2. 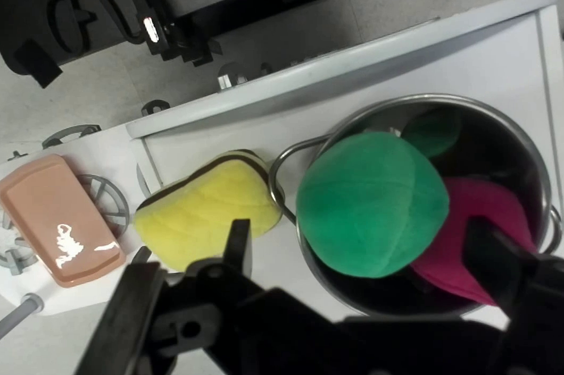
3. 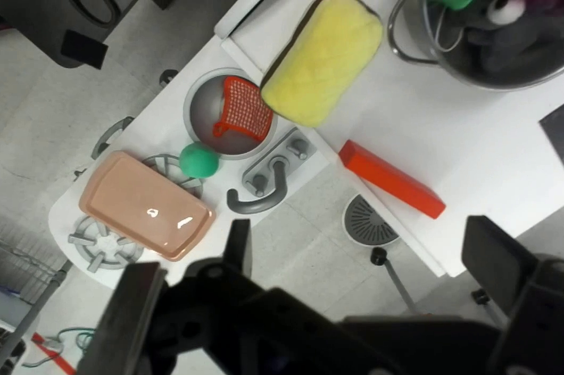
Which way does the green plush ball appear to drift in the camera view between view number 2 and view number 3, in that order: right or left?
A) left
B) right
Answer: A
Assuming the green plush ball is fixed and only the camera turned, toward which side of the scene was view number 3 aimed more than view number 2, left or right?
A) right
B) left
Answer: A
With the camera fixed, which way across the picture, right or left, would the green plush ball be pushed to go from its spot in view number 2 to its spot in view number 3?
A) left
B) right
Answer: A
